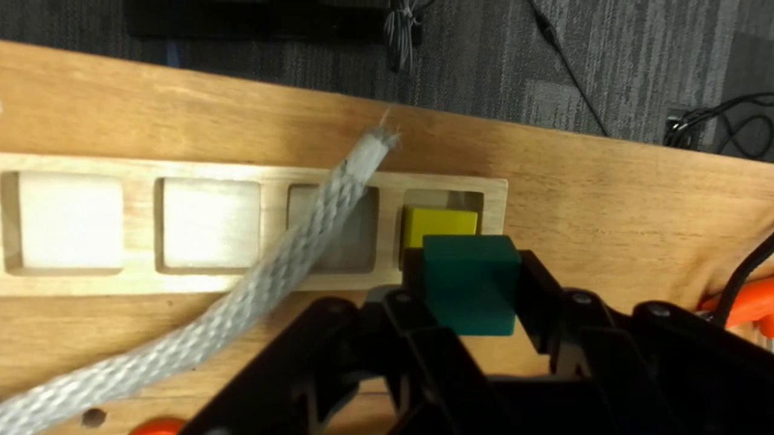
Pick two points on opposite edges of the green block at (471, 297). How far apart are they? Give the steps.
Actual size: about 3.6 cm
Opposite edges: (471, 235), (471, 335)
Apparent size = 335 - 235 = 100 px
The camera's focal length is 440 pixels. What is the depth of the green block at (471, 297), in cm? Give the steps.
Depth = focal length * actual size / apparent size = 440 * 3.6 / 100 = 15.8 cm
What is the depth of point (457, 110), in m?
1.133
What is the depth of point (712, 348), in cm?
10.4
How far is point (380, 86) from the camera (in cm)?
107.4
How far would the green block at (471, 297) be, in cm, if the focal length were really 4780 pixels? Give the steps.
Depth = focal length * actual size / apparent size = 4780 * 3.6 / 100 = 172.1 cm
